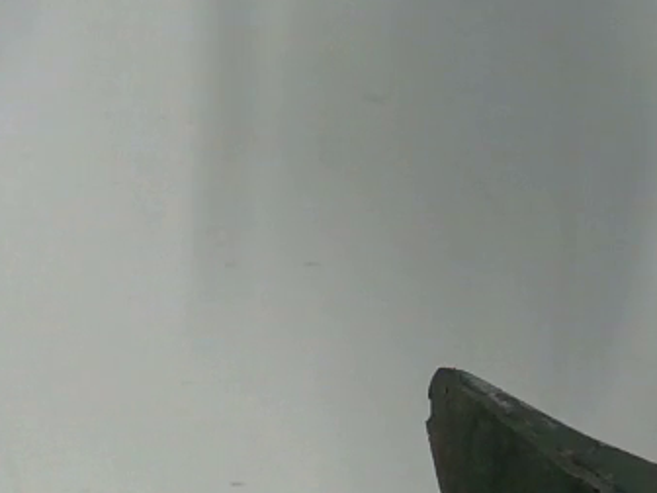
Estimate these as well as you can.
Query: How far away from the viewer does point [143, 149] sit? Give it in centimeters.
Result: 34.6
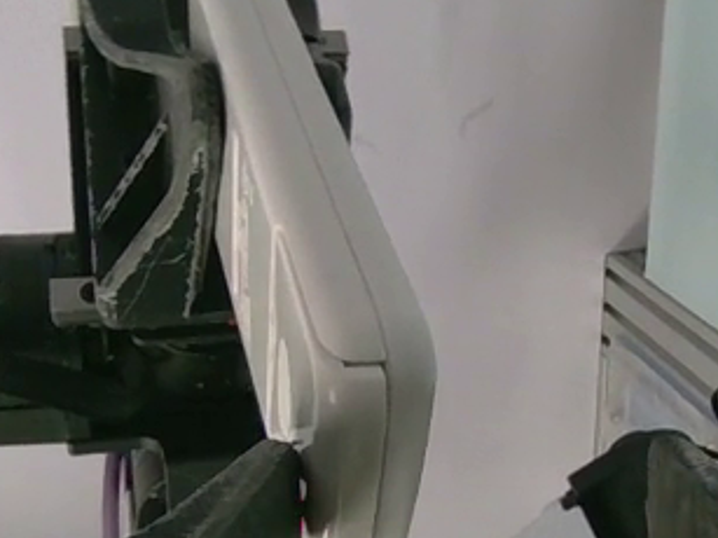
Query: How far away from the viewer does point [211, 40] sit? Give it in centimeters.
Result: 19.5
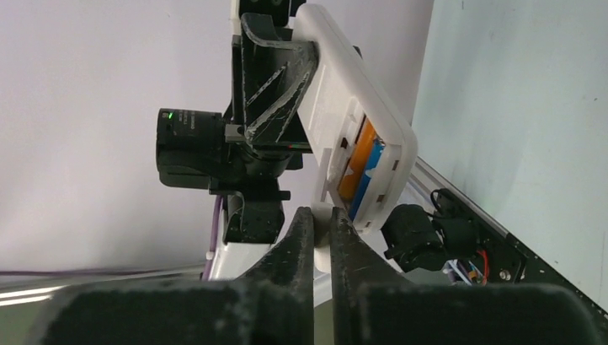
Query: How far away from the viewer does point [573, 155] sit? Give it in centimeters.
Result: 37.4
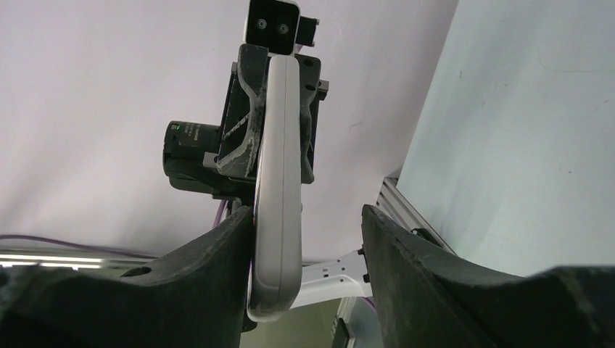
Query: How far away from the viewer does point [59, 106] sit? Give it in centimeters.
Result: 61.8
